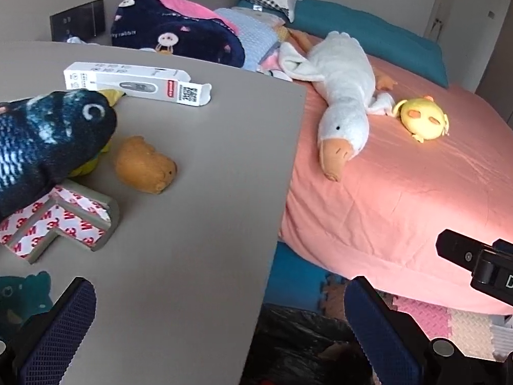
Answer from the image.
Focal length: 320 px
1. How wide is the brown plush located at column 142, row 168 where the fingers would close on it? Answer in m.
about 0.031 m
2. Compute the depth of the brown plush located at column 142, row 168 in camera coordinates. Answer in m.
about 0.212 m
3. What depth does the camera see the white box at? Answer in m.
about 0.311 m
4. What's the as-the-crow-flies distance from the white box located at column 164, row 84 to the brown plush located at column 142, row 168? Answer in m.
about 0.141 m
